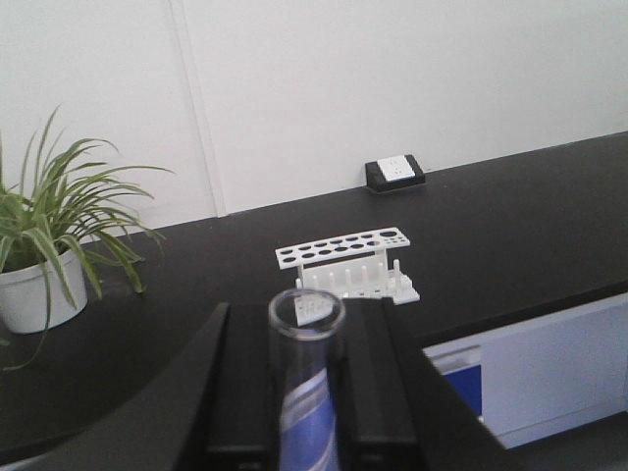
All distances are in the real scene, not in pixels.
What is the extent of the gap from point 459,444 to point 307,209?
1263mm

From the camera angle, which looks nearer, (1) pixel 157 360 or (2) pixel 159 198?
(1) pixel 157 360

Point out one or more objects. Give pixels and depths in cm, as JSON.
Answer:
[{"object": "slim tube", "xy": [306, 432], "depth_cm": 9.5}]

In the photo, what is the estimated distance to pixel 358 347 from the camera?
0.095m

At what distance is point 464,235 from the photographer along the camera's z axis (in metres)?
1.044

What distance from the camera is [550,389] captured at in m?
1.074

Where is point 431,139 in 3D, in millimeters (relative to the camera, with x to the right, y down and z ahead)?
(390, -232, 1485)

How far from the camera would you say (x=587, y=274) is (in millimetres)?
837

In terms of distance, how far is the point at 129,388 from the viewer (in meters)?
0.714

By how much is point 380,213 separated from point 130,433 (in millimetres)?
1178

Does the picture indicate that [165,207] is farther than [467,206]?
Yes

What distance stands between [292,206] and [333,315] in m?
1.266

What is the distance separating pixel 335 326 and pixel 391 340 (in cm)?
1.2

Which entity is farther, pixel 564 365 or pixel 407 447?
pixel 564 365

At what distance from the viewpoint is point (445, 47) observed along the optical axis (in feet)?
4.604

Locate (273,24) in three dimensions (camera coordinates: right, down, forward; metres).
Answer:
(-0.079, -0.500, 1.268)

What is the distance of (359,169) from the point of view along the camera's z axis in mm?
1457

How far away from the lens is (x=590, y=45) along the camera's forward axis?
151.3cm
